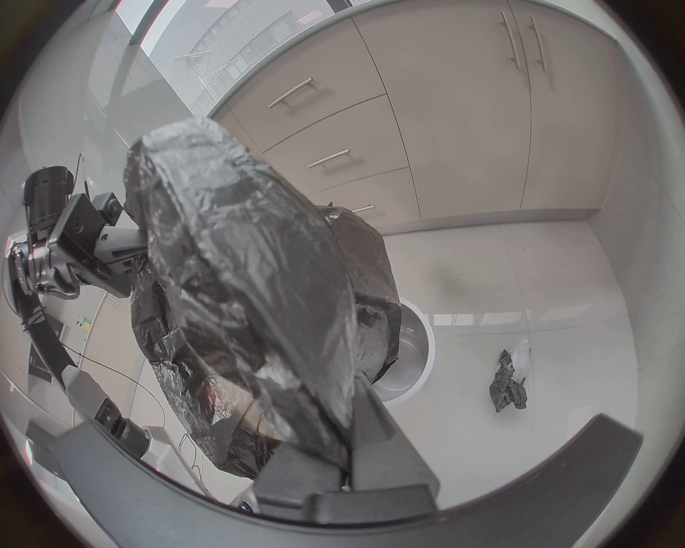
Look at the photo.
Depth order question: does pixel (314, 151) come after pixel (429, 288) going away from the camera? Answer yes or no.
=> No
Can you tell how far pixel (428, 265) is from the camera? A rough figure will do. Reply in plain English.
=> 66 cm from the camera.
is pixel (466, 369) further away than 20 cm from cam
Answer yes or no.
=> Yes
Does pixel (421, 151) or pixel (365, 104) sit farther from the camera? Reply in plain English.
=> I think pixel (421, 151).
